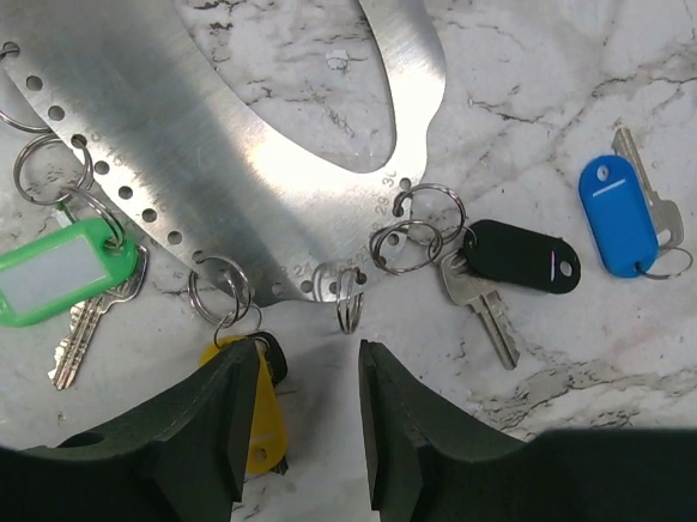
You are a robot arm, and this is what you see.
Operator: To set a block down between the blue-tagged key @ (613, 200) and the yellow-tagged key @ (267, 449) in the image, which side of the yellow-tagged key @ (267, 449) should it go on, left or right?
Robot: Right
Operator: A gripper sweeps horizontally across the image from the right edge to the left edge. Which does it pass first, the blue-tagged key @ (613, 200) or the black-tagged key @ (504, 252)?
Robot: The blue-tagged key
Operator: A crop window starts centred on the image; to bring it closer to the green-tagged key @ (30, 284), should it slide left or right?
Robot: Left
